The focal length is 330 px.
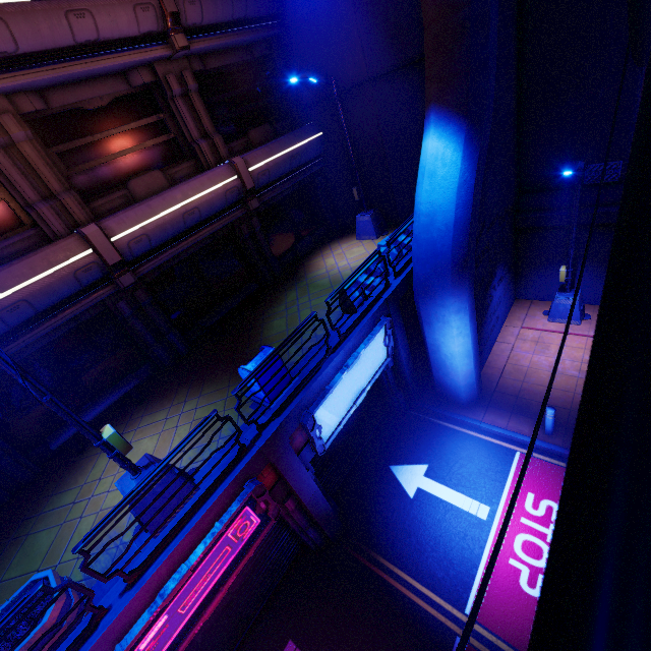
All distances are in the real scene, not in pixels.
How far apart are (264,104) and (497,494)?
51.0ft

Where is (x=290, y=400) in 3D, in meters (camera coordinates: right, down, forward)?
(-0.78, 1.66, 7.22)

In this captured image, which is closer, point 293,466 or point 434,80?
point 293,466

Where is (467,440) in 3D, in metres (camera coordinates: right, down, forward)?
(4.47, 3.64, 10.26)

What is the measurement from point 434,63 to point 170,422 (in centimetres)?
1119

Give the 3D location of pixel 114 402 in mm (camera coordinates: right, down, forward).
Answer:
(-6444, 2345, 9938)

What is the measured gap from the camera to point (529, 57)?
32.2ft

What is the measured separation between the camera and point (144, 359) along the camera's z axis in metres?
10.7

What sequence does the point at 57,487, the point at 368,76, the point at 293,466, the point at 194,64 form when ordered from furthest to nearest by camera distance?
the point at 368,76 > the point at 194,64 > the point at 57,487 > the point at 293,466

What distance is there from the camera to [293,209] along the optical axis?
14.6 metres

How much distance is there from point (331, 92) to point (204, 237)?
24.0ft

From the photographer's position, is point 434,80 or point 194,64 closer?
point 434,80

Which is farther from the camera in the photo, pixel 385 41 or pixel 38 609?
pixel 385 41

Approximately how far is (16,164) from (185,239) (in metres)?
4.03

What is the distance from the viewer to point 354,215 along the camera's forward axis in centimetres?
1527

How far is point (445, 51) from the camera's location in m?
7.68

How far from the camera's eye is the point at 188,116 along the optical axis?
1030 centimetres

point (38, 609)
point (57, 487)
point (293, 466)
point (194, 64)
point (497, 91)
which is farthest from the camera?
point (194, 64)

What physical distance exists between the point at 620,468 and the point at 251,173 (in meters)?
12.6

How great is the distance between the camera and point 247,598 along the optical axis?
8.09m

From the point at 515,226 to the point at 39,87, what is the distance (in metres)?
14.9

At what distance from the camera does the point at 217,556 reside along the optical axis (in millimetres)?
5812

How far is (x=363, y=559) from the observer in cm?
862
